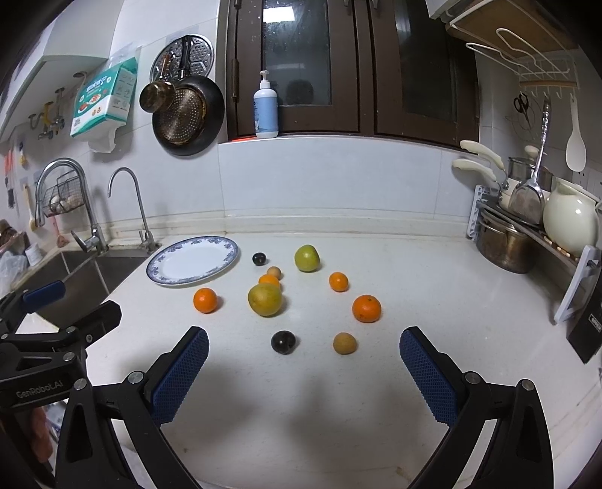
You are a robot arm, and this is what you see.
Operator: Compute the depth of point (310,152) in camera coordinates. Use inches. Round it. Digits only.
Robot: 21
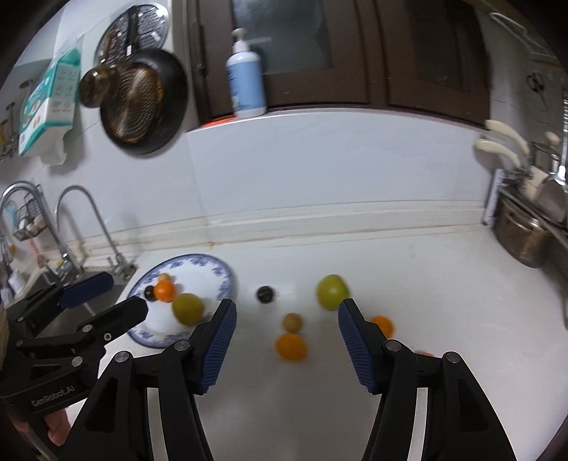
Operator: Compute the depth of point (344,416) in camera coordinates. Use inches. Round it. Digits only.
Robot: 7
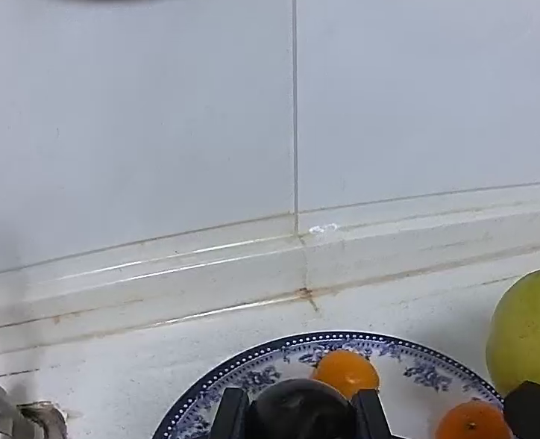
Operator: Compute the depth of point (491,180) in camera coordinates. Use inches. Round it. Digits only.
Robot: 14
